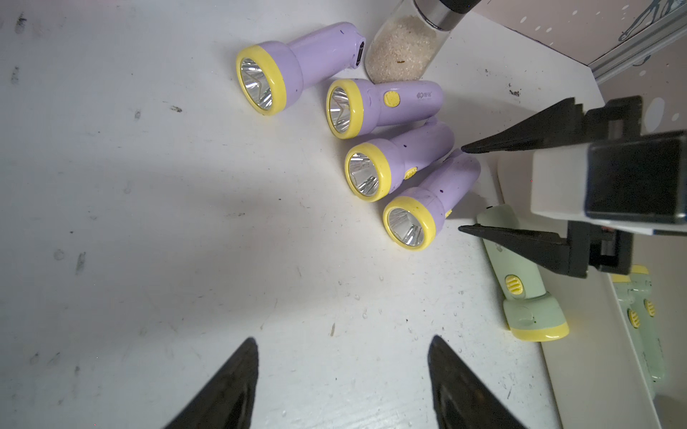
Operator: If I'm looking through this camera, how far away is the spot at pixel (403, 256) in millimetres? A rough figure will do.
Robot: 222 millimeters
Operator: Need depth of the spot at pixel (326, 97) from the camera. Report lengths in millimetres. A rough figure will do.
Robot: 216 millimeters
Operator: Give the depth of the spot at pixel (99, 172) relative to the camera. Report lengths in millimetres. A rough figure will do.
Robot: 150 millimeters
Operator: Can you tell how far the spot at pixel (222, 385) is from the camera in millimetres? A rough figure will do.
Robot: 70 millimeters
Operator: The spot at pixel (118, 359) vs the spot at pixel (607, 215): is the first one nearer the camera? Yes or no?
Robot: No
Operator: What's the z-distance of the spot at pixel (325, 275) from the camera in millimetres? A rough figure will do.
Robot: 189 millimeters
